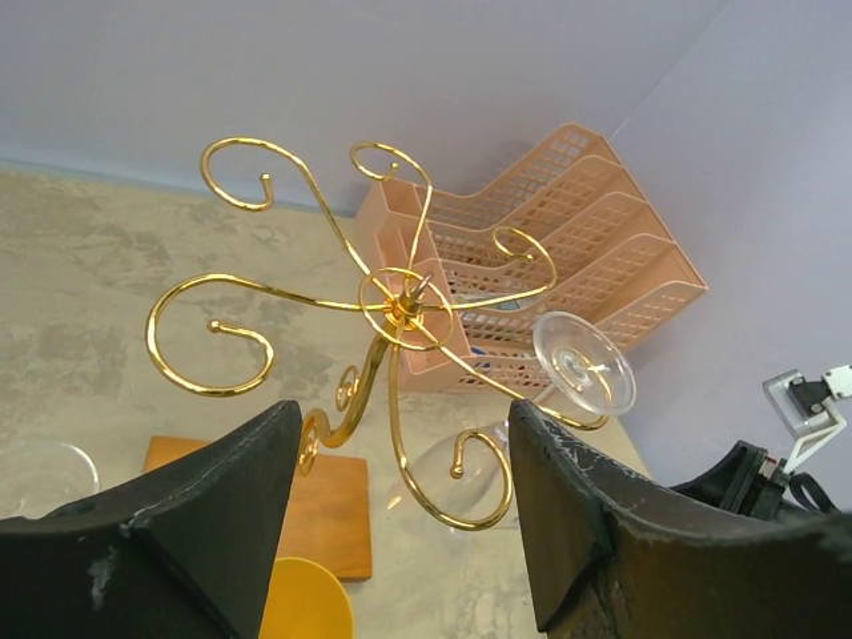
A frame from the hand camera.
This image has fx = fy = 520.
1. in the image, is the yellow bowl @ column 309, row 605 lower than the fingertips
yes
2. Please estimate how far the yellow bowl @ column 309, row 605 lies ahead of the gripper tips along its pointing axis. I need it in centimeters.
1.0
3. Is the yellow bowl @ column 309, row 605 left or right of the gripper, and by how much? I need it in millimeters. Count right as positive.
-72
